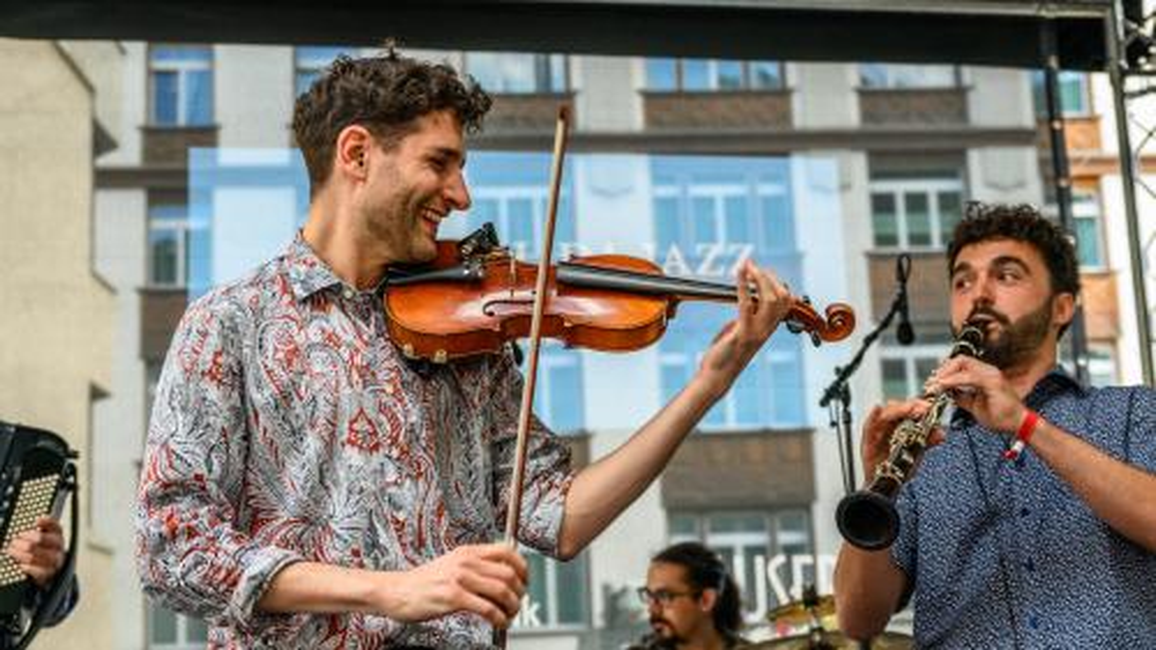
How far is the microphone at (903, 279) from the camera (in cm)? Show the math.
Opposite edges: (904, 253), (905, 345)
Real size across the line of sight ≈ 28.5 cm
Size in pixels = √((905 - 904)² + (345 - 253)²) = 92 px
Focal length ≈ 1700 px
Distance = focal length × real size / size in pixels = 1700 × 28.5 / 92 = 526.6 cm
